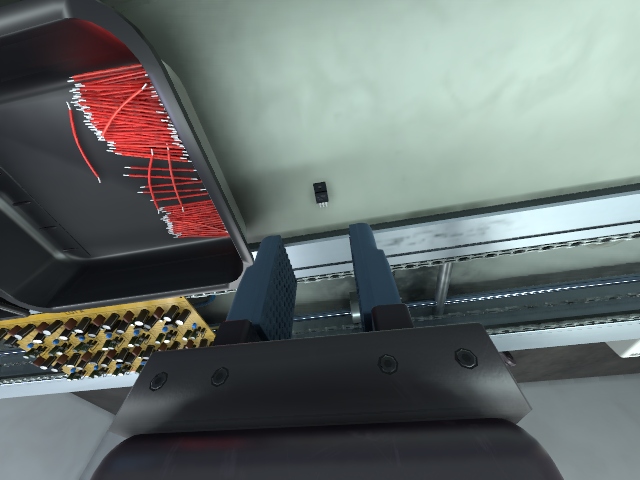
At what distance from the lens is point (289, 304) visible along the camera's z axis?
119 millimetres

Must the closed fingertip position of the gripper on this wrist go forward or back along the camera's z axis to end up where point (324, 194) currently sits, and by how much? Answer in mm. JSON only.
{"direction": "forward", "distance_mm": 58}

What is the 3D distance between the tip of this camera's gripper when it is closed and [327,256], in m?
0.093

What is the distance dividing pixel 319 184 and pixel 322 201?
0.56 inches

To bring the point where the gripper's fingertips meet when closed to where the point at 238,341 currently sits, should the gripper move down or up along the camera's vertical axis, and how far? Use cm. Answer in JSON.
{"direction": "down", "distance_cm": 2.3}

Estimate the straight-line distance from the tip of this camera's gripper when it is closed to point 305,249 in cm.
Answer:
8.9

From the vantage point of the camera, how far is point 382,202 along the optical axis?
7.84 inches

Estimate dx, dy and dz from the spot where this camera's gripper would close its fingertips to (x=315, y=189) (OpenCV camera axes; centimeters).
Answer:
(-0.4, -5.0, 5.8)

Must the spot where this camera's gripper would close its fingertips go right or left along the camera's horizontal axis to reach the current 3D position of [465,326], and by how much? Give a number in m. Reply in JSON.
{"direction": "right", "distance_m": 0.037}

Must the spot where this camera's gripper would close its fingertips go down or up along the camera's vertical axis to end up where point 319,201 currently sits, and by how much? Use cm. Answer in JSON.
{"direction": "up", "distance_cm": 4.1}

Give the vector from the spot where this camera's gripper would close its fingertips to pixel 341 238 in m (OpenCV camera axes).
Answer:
(0.019, -0.010, 0.081)

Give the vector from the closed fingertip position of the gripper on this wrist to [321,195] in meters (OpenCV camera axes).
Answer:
(0.001, -0.045, 0.059)

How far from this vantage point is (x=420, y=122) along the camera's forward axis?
0.533 ft

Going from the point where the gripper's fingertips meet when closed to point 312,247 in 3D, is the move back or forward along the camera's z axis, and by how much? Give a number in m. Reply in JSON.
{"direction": "forward", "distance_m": 0.086}

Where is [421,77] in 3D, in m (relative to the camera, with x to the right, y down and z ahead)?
(0.064, -0.102, 0.147)

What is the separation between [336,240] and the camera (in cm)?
21.3

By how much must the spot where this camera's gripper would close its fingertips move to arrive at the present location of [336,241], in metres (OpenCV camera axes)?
(0.015, -0.008, 0.082)

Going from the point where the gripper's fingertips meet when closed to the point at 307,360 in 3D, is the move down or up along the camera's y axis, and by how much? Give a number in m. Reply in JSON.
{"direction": "down", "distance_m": 0.022}
